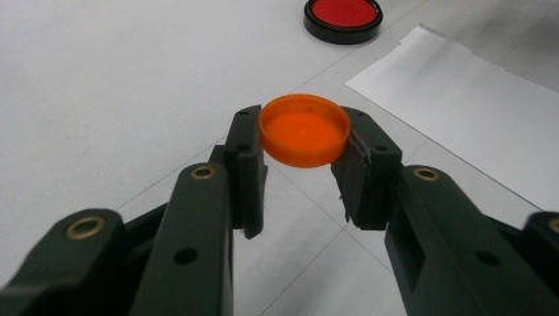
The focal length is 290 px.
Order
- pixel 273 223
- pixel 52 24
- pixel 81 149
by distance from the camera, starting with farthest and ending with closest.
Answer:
pixel 52 24 → pixel 81 149 → pixel 273 223

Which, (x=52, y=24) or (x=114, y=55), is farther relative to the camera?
(x=52, y=24)

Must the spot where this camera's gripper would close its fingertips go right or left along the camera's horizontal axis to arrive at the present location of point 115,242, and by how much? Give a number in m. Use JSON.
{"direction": "left", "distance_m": 0.039}

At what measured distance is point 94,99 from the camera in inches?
8.02

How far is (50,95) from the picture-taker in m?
0.205

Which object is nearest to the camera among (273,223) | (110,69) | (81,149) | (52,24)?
(273,223)

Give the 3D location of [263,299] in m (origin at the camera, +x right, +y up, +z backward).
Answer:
(-0.008, -0.066, -0.133)

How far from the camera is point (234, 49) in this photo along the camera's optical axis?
0.239m

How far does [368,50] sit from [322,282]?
0.189 metres

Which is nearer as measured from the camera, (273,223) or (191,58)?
(273,223)

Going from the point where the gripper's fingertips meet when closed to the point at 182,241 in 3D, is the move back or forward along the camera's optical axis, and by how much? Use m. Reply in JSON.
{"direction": "back", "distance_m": 0.052}

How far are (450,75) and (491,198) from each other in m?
0.107

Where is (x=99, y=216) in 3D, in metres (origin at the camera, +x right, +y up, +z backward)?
(-0.040, -0.013, -0.063)

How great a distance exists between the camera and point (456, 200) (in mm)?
68

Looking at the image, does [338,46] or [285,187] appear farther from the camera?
[338,46]

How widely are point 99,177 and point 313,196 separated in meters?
0.126

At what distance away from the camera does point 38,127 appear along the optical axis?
0.188 metres

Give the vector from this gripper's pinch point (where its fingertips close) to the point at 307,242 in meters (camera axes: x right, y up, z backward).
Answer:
(0.010, -0.049, -0.041)

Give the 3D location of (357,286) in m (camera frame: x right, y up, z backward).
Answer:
(0.038, -0.062, -0.137)

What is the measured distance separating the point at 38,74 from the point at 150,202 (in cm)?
15.4

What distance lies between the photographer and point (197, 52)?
0.774 feet

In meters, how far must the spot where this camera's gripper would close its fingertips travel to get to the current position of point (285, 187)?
0.063

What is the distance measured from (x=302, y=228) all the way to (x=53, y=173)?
0.495ft

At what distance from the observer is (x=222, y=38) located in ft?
0.808

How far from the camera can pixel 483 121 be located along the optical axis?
196 millimetres

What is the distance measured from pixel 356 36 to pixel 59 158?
0.761ft

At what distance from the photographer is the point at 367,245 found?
0.148 metres
